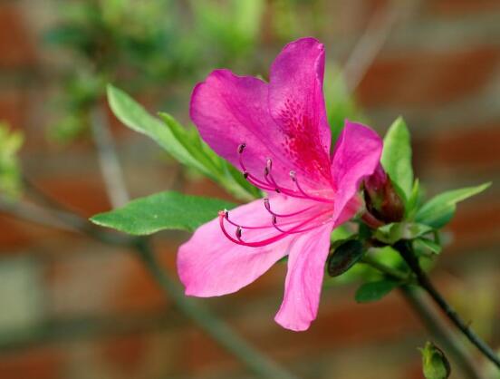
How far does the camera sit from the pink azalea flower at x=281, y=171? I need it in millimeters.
303

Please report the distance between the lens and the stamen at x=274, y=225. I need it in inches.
11.4

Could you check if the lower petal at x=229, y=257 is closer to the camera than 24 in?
yep

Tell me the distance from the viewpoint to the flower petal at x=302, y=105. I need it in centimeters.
28.3

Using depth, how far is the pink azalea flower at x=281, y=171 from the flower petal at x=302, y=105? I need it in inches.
1.0

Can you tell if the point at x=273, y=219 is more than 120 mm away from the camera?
yep

